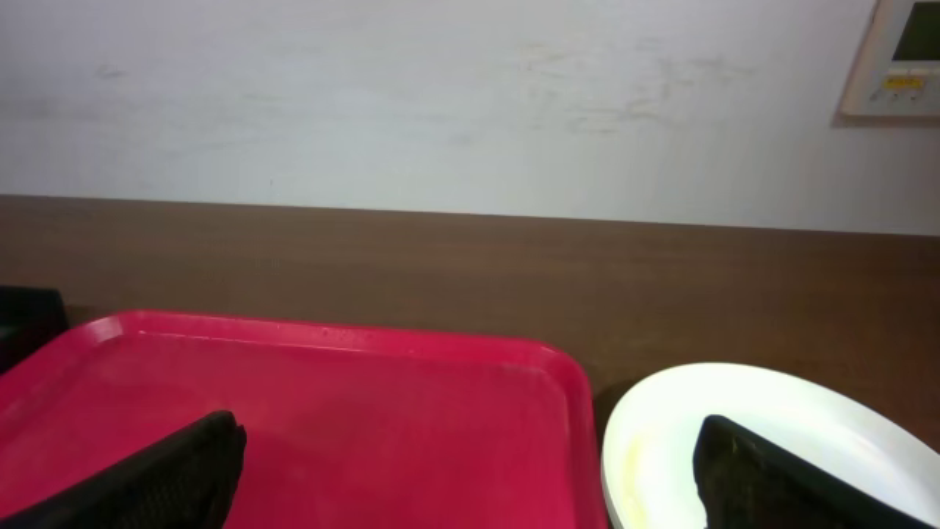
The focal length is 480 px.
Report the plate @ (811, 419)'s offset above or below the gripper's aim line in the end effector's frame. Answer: down by 141 millimeters
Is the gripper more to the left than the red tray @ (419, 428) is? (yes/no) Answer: no
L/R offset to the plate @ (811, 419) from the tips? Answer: right by 216 millimeters
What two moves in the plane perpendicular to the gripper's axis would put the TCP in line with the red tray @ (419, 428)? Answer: left by 32 millimeters; down by 158 millimeters
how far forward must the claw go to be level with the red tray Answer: approx. 167 millimeters
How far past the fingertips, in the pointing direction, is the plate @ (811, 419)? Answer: approx. 158 millimeters
